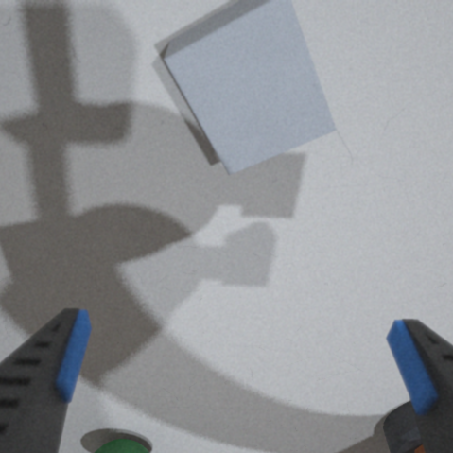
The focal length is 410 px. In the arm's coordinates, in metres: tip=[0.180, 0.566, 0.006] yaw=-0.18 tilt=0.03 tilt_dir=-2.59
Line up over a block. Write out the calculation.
Block: pixel (251, 82)
Where the gripper would land: (232, 158)
Gap right in the image ≈ 0.002 m
Gap up in the image ≈ 0.038 m
Image right, in the arm's axes = (cos(yaw), sin(yaw)) = (cos(-0.18), sin(-0.18)) = (0.984, -0.179)
Image up, in the arm's axes = (-sin(yaw), cos(yaw)) = (0.179, 0.984)
Move = gap right × image right + gap up × image up = 0.002 × (0.984, -0.179) + 0.038 × (0.179, 0.984) = (0.009, 0.037) m
Goal = tip + move = (0.180, 0.566) + (0.009, 0.037) = (0.189, 0.603) m
Distance to move = √(0.009² + 0.037²) = 0.038 m
Lined up already (within 0.02 m)? 0.038 ≥ 0.02, so no
